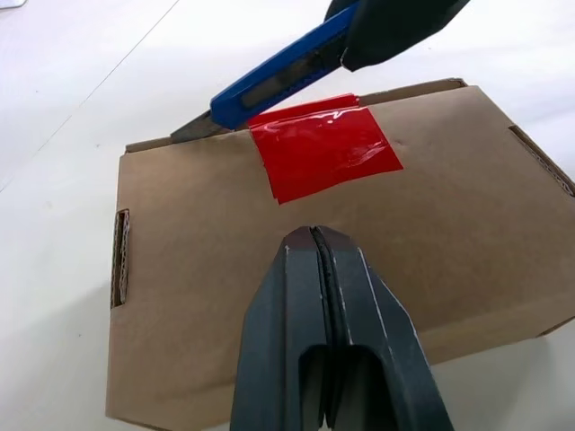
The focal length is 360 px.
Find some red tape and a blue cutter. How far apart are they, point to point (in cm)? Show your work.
Red tape: at (316, 145), depth ≈ 14.2 cm
Blue cutter: at (312, 57), depth ≈ 13.0 cm
Gap across the image ≈ 3.0 cm
Depth gap = 14.2 − 13.0 = 1.2 cm
Total distance = √(gap across the image² + depth gap²) = √(3.0² + 1.2²) = 3.2 cm
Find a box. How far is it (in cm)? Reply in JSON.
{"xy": [465, 231], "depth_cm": 10.9}
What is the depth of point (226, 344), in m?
0.093
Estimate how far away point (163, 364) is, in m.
0.092
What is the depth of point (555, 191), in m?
0.119
